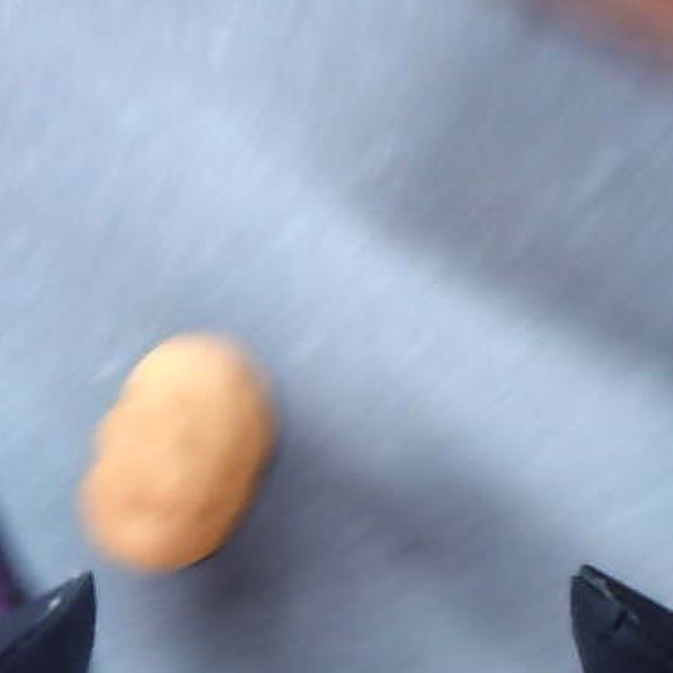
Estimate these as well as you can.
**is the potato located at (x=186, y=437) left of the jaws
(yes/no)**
Yes

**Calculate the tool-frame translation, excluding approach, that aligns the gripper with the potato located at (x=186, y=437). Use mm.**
55 mm to the left / 37 mm down

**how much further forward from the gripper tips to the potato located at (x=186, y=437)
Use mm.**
~169 mm

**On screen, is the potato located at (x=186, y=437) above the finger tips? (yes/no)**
Yes

